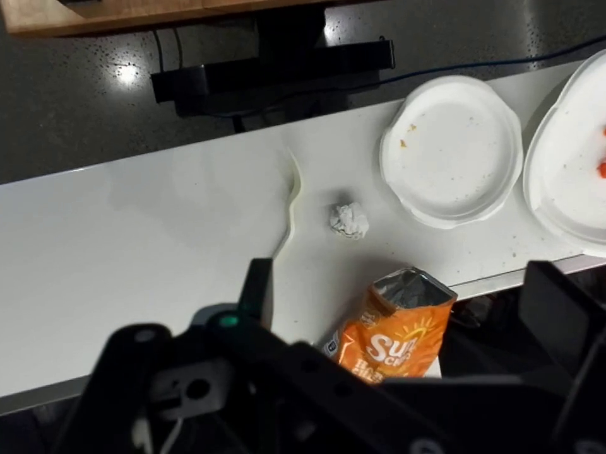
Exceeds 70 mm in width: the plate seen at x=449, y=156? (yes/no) Yes
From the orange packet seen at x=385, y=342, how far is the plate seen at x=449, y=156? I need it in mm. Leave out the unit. 201
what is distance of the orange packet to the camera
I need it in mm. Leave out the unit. 411
